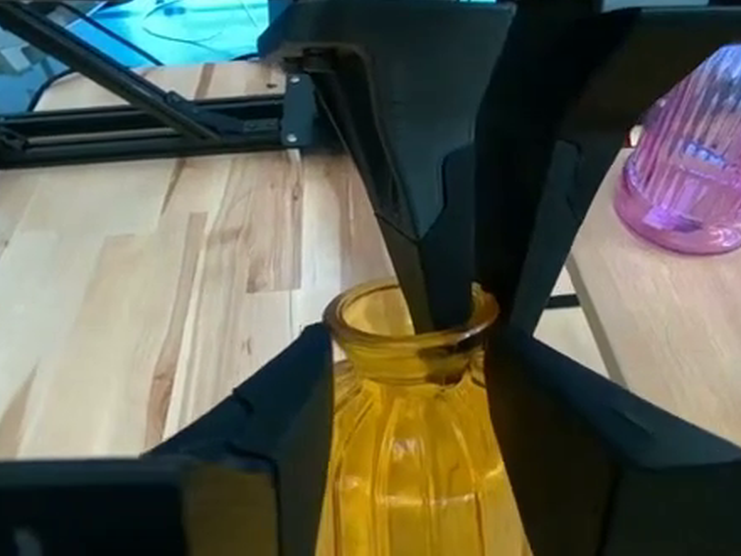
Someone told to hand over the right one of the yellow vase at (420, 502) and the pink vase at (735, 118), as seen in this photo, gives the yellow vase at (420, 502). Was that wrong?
yes
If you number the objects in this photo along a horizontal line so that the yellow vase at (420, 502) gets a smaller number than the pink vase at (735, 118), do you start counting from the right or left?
left
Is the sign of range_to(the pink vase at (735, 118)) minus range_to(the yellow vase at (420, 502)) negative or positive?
positive
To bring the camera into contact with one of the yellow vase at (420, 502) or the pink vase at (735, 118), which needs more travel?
the pink vase
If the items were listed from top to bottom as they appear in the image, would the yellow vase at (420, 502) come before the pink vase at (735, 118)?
no
